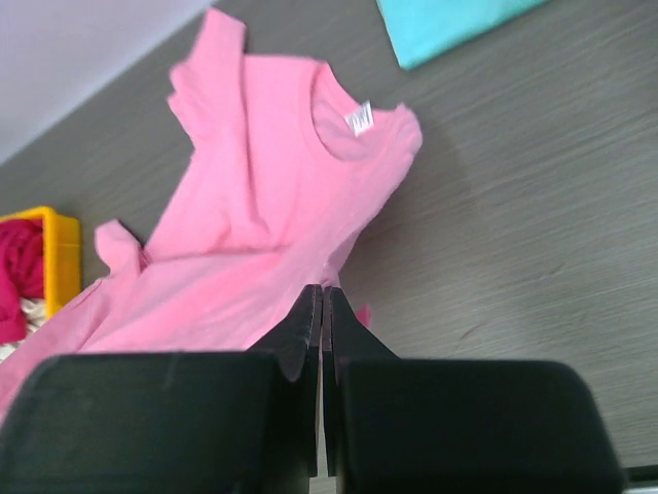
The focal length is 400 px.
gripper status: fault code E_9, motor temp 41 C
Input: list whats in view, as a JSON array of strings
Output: ["pink shirt", "yellow bin", "dark red cloth", "white cloth", "teal object", "grey surface", "black gripper fingers"]
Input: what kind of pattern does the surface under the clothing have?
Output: streaky wood-like grain
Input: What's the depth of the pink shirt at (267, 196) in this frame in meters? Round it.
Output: 0.53 metres
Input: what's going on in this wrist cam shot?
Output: A black two-finger gripper is over a rumpled pink shirt on a grey surface, with a yellow bin of cloth to the left and a teal object at the top.
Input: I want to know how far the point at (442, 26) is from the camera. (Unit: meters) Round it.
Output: 0.43 metres
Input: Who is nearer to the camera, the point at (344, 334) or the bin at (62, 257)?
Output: the point at (344, 334)
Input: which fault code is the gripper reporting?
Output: The gripper is reporting fault code E_9.
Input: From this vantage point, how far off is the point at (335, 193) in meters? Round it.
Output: 0.49 metres
